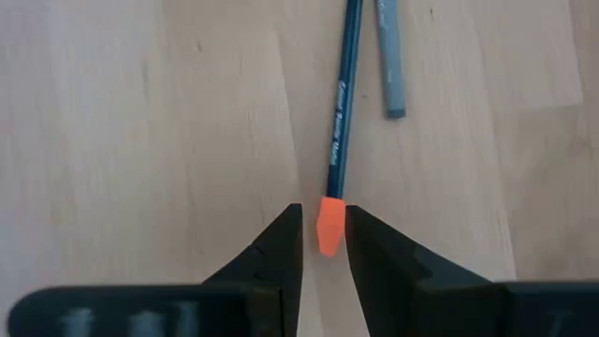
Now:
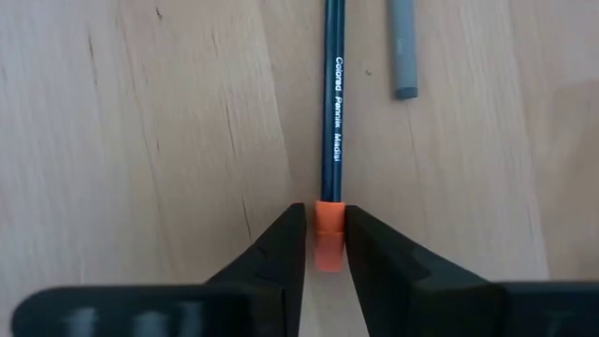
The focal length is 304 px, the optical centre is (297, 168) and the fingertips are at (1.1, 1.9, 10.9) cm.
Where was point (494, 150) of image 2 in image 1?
[468, 160]
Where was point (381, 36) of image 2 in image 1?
[376, 68]
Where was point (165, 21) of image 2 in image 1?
[204, 52]
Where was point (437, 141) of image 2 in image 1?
[421, 152]
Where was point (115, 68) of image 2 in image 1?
[163, 88]
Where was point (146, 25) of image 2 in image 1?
[188, 55]
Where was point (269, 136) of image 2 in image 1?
[282, 144]
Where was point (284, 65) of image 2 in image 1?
[296, 88]
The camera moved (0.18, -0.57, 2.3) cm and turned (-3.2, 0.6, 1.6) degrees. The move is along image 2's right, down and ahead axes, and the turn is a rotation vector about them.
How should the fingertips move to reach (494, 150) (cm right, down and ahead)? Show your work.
In image 1: (468, 160)
Lens distortion: small
Without the rotation = (468, 160) rotated by (3.2, -0.6, -1.6) degrees = (464, 138)
Disparity in x = 464 − 494 = -30 px
Pixels from centre = 464 − 297 = 167 px
Depth = (focal length × move right − pixels from centre × move ahead) ÷ disparity = (304 × 0.18 − 167 × 2.3) ÷ (-30) = (54.72 − 384.1) ÷ (-30) = -329.38 ÷ (-30) = 11.0 cm
Right of the camera = (x − centre x) × depth ÷ focal length = (494 − 297) × 11.0 ÷ 304 = 7.1 cm
Down from the camera = (y − centre y) × depth ÷ focal length = (150 − 168) × 11.0 ÷ 304 = -0.7 cm
From the fingertips = (right, down, depth) − fingertips = (7.1, -0.7, 11.0) − (1.1, 1.9, 10.9) = (6.0, -2.6, 0.1) cm
Would closing now pinch that exact spot? no
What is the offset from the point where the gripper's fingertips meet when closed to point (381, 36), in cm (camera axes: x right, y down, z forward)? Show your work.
In image 1: (376, 68)
Lens distortion: small
Without the rotation = (376, 68) rotated by (3.2, -0.6, -1.6) degrees = (371, 47)
Disparity in y = 47 − 36 = 11 px
Pixels from centre = 47 − 168 = -121 px
Depth = (focal length × move down − pixels from centre × move ahead) ÷ disparity = (304 × (-0.57) − (-121) × 2.3) ÷ 11 = (-173.28 − (-278.3)) ÷ 11 = 105.02 ÷ 11 = 9.5 cm
Right of the camera = (x − centre x) × depth ÷ focal length = (381 − 297) × 9.5 ÷ 304 = 2.6 cm
Down from the camera = (y − centre y) × depth ÷ focal length = (36 − 168) × 9.5 ÷ 304 = -4.1 cm
From the fingertips = (right, down, depth) − fingertips = (2.6, -4.1, 9.5) − (1.1, 1.9, 10.9) = (1.5, -6.0, -1.4) cm
Would closing now pinch that exact spot? no
